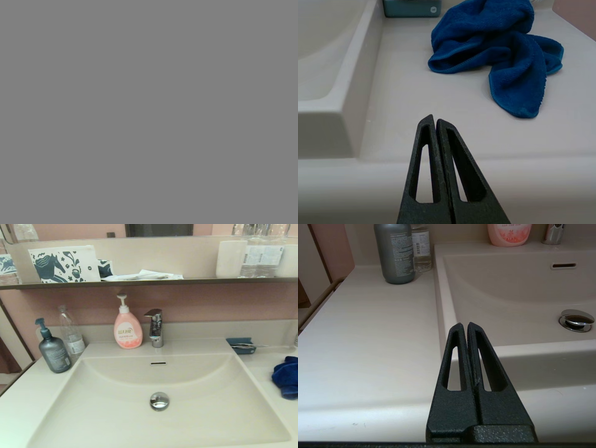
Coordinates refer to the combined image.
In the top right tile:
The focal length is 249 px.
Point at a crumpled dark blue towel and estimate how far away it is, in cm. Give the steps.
Location: (499, 46)
Endpoints: (444, 14), (553, 73)
Size in the image = √((553 − 444)² + (73 − 14)²) = 124 px
True size ≈ 17.6 cm
Depth = focal length × true size / size in the image = 249 × 17.6 / 124 = 35.3 cm
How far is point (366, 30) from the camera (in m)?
0.321
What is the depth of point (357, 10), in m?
0.438
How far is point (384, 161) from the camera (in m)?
0.229
